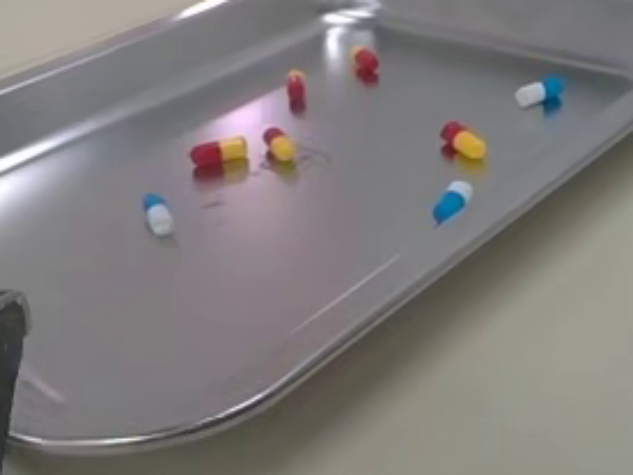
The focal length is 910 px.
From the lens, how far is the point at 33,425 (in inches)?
6.49

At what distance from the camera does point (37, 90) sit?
0.328m

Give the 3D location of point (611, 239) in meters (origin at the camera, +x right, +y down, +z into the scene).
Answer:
(0.080, 0.001, 0.249)

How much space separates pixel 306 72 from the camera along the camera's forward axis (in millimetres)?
379

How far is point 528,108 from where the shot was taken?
32.9cm

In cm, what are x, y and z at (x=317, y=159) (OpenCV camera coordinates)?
(0.1, -2.6, 30.8)

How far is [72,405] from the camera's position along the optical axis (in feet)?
0.665

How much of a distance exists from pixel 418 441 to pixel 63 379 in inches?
3.35

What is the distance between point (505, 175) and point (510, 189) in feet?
0.186

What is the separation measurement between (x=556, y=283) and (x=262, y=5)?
8.76 inches

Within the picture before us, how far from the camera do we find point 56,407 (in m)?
0.200

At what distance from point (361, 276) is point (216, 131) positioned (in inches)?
4.49

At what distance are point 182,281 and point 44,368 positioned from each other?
0.046 m

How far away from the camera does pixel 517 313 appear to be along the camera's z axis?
22.3cm

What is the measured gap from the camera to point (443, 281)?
9.31 inches

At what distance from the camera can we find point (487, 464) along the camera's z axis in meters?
0.182

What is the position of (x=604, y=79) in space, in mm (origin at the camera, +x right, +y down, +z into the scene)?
(108, -59, 342)

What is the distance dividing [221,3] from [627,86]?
17.1 cm
